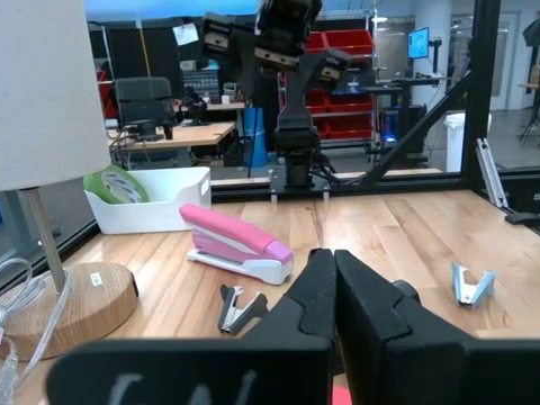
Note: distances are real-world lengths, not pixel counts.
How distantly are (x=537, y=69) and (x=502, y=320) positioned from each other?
593.8 centimetres

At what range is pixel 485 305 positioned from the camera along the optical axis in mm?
375

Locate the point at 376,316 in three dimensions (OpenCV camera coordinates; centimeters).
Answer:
(2.0, 2.1, 6.5)

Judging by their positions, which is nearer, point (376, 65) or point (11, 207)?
point (11, 207)

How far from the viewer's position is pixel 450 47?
4.485m

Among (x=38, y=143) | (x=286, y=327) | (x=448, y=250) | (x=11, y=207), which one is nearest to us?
(x=286, y=327)

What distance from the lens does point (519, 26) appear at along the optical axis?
4918 mm

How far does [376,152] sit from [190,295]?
432.1 centimetres

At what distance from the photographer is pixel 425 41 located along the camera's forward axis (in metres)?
3.561

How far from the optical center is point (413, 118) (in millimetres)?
3924

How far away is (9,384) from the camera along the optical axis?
323 mm

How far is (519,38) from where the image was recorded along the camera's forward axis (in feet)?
16.090

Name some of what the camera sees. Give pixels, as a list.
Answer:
- white bin [147,196]

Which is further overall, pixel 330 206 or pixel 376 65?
pixel 376 65

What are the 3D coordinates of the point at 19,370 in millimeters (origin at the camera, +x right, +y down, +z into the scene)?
(-226, 153, 348)

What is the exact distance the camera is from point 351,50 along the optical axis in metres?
4.681

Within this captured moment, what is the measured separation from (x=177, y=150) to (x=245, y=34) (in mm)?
1871

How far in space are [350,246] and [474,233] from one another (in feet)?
0.652
